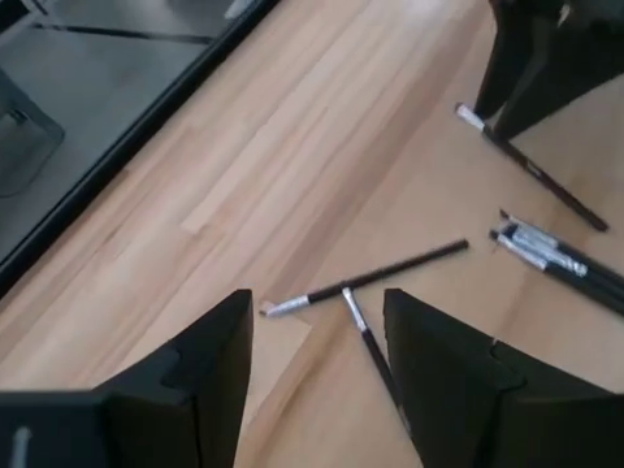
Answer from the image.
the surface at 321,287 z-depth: 280 mm.
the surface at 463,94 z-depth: 343 mm.
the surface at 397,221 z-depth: 292 mm.
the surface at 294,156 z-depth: 362 mm.
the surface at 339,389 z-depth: 239 mm.
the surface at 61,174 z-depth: 2112 mm.
